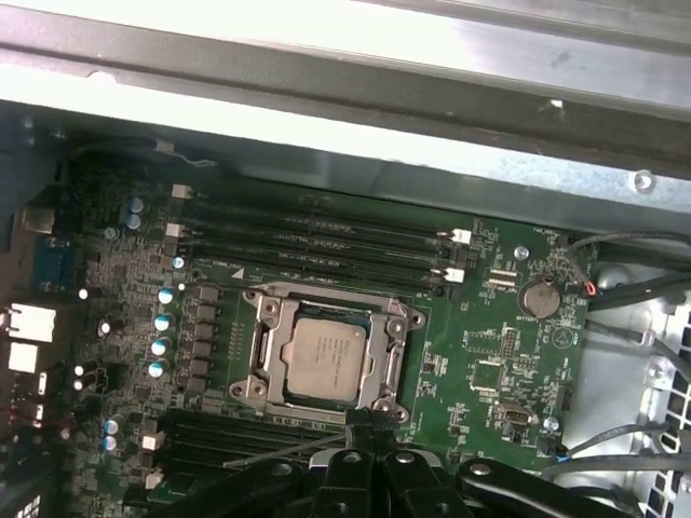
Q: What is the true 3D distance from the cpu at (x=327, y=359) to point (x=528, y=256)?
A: 0.129 metres.
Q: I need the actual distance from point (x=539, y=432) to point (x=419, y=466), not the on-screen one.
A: 0.178 metres.
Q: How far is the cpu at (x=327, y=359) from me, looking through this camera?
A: 0.238 metres.
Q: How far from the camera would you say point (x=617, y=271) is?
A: 0.261 metres.
